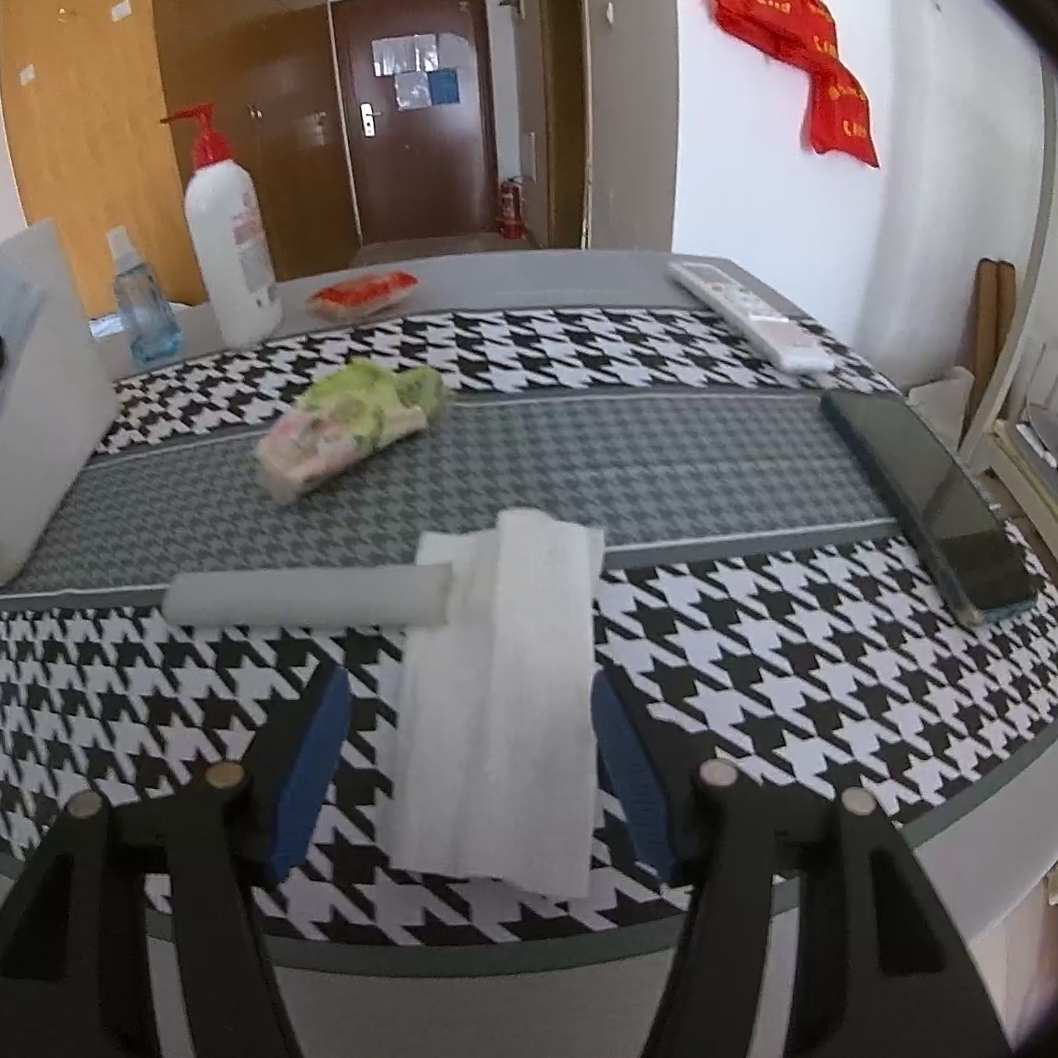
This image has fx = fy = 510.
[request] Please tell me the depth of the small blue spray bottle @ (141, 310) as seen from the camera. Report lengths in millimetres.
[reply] Approx. 321 millimetres.
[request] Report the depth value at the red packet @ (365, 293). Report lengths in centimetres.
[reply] Approx. 32.8 centimetres.
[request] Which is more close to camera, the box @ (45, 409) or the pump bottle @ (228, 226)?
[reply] The box.
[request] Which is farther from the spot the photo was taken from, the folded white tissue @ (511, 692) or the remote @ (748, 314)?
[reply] The remote.
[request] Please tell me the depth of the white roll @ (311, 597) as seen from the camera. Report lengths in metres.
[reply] Approx. 0.164 metres.
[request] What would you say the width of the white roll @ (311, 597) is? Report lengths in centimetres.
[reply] Approx. 2.0 centimetres.
